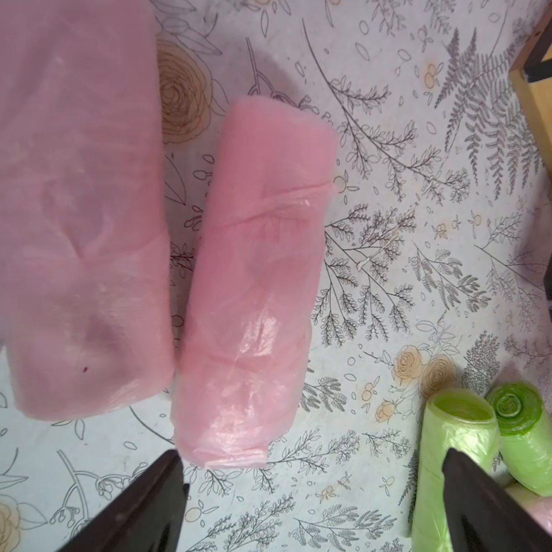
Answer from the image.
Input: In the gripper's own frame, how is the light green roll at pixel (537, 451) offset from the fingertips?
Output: 193 mm right, then 157 mm down, then 119 mm forward
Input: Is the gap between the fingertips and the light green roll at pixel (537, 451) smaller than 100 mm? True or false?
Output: false
